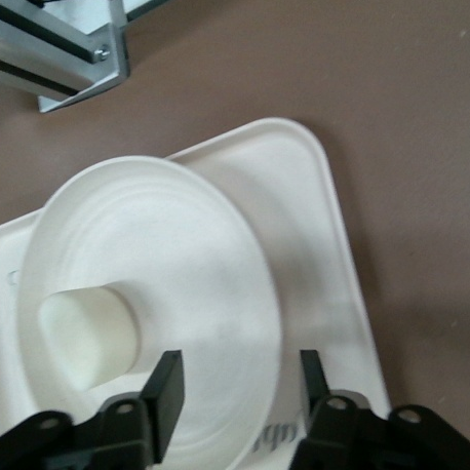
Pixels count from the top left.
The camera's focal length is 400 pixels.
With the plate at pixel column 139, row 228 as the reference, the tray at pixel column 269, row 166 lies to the right in the picture.
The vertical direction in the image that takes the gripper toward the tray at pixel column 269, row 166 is up.
